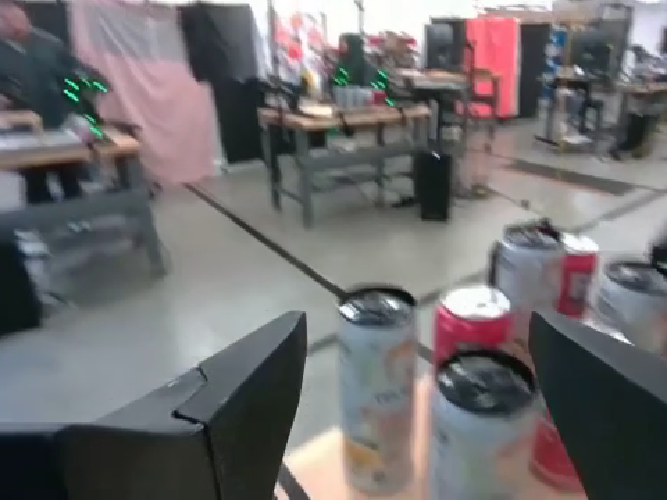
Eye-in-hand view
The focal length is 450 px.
Prompt: If the lens is focused on the black lid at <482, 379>, should I tell the photographer to turn the focus farther or nearer to sharpen the red can at <473, 311>?
Response: farther

Prompt: Which of the black lid or the red can at <473, 311> could the wrist camera touch with a shorter straight move?
Response: the black lid

Prompt: Which half of the picture (right or left) would you mask so that the black lid disappears?
Response: right

Prompt: Suppose I rotate this shot 90° counterclockwise to make it portrait. Will the tall silver black-topped can at <377, 332> sit higher or lower in the frame than the black lid?
Response: lower

Prompt: To move the red can at <473, 311> toward the frame edge it is already nearest, should the wrist yaw left or right?
Response: left

Prompt: If an object sitting exactly at the photo's centre swapped places with the red can at <473, 311>, which way would the red can at <473, 311> move, right or left?
Response: left

